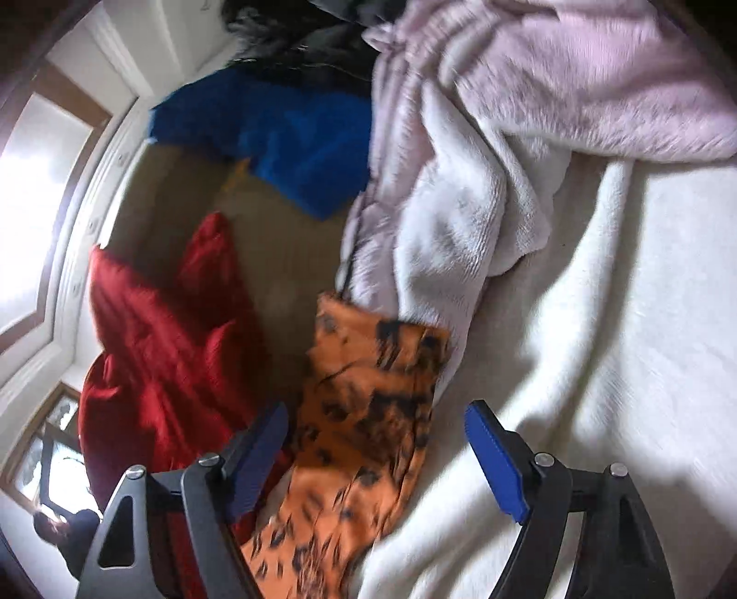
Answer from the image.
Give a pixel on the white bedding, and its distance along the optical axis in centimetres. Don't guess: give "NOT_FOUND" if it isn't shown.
(599, 369), 8.3 cm

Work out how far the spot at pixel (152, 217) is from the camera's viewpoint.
Around 29.2 cm.

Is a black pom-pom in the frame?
No.

